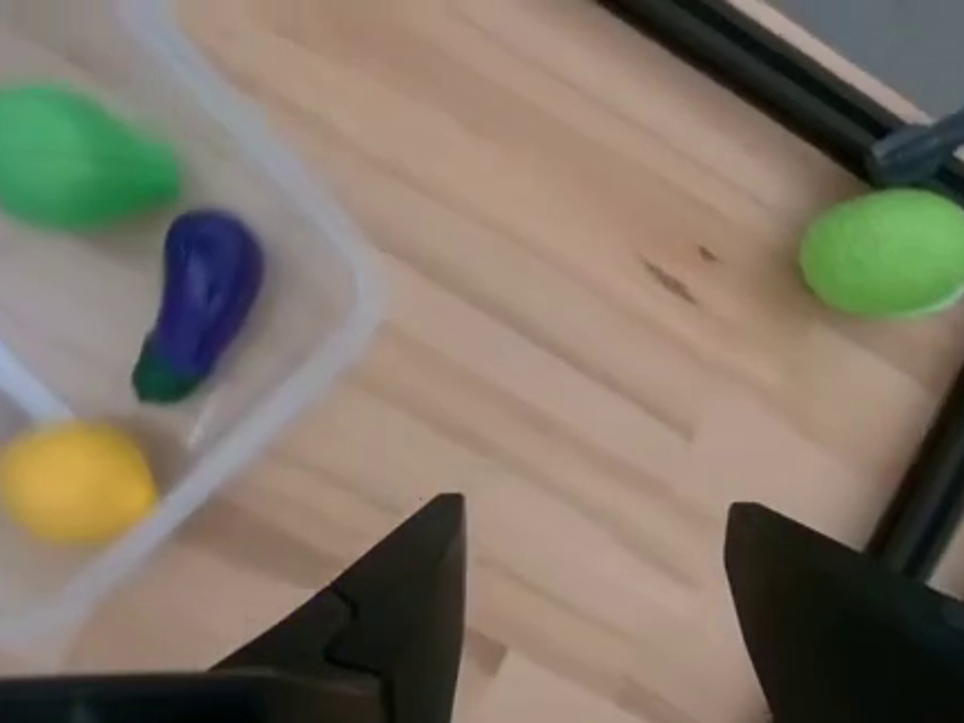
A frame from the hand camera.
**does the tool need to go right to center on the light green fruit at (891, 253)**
Yes.

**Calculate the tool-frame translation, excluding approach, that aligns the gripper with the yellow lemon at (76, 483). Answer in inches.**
Go 6.4 inches left and 2.1 inches down.

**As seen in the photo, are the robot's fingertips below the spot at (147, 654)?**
No.

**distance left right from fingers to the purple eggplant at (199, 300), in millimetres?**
126 millimetres left, more or less.

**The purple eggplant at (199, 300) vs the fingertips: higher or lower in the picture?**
In the picture, the purple eggplant at (199, 300) appears higher than the fingertips.

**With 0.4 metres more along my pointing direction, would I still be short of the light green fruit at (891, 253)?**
No.

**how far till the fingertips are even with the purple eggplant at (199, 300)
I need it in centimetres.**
Around 15.6 centimetres to go.

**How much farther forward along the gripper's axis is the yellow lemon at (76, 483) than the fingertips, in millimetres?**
Close to 124 millimetres.

